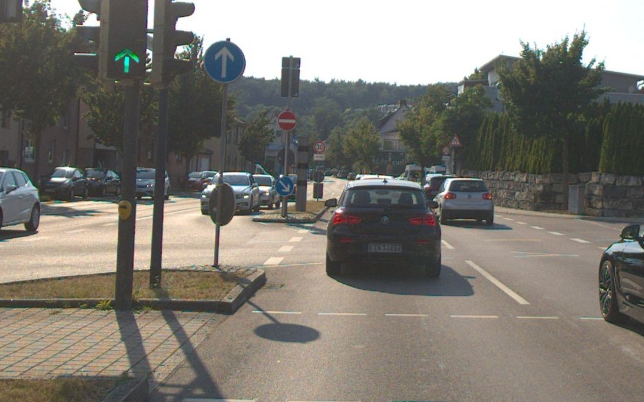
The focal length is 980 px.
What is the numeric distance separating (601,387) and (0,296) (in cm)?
692

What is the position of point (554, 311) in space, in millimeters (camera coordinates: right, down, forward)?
(2622, 1192, 11032)

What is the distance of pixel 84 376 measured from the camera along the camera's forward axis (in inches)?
257

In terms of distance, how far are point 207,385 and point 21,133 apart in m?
48.4

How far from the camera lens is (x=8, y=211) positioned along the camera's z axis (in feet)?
72.9

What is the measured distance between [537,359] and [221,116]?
66.3 metres

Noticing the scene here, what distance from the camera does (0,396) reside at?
20.0 feet

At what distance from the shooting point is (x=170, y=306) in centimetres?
1088

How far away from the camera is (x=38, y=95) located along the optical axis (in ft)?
143

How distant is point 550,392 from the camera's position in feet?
22.8

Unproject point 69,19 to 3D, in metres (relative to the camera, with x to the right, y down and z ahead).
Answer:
(-11.72, -8.08, 46.42)

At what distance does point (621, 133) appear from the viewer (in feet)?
132

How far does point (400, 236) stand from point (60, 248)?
25.7 ft

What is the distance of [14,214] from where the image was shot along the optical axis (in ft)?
74.2

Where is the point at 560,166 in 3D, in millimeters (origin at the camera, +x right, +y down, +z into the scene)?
(11412, -1549, 46514)

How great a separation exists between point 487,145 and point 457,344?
51.8m

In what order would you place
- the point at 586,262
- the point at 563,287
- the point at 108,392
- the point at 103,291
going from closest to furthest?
the point at 108,392 < the point at 103,291 < the point at 563,287 < the point at 586,262

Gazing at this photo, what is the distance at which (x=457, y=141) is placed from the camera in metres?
65.7

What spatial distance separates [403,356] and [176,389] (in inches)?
84.2

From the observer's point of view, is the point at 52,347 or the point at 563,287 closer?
the point at 52,347

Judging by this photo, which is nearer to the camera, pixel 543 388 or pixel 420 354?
pixel 543 388

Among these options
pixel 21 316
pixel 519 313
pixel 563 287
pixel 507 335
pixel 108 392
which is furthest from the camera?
pixel 563 287
